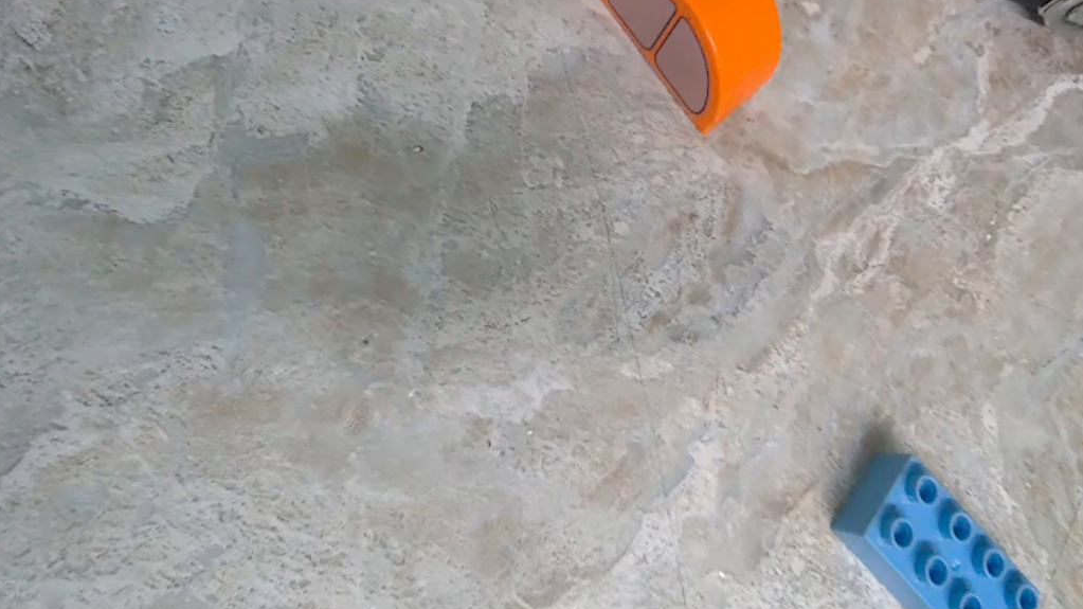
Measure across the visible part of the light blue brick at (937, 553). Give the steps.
True size ≈ 3.4 cm
Edge pixels: (894, 594), (974, 520)
Size in pixels = √((974 − 894)² + (594 − 520)²) = 109 px
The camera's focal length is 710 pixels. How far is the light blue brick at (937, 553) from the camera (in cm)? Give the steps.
Depth = focal length × true size / size in pixels = 710 × 3.4 / 109 = 22.1 cm
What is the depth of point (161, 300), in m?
0.19
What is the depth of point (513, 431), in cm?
21.6
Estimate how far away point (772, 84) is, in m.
0.27
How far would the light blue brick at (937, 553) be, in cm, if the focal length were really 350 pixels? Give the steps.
Depth = focal length × true size / size in pixels = 350 × 3.4 / 109 = 10.9 cm
